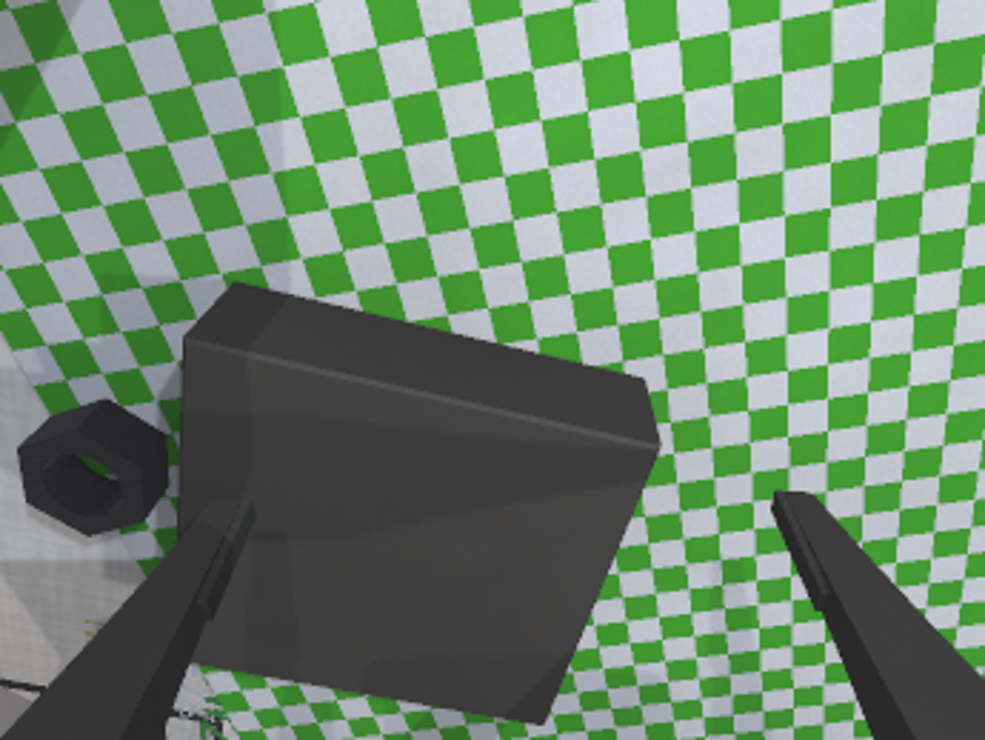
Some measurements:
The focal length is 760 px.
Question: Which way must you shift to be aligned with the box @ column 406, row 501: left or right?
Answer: left

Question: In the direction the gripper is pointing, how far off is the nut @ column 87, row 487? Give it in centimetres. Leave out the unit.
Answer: 4

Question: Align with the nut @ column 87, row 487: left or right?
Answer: left

